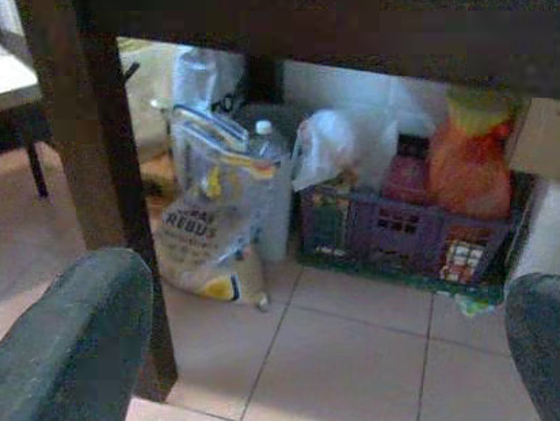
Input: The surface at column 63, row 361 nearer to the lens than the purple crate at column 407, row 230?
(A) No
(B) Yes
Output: (B) Yes
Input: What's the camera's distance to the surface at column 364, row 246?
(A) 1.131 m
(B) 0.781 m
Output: (A) 1.131 m
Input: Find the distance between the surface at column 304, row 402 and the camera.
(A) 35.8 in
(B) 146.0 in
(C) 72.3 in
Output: (A) 35.8 in
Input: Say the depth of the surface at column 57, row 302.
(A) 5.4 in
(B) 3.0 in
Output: (B) 3.0 in
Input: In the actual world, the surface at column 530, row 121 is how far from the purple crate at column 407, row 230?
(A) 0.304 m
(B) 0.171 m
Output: (A) 0.304 m
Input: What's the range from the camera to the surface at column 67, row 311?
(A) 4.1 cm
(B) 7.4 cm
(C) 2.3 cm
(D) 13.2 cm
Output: (B) 7.4 cm
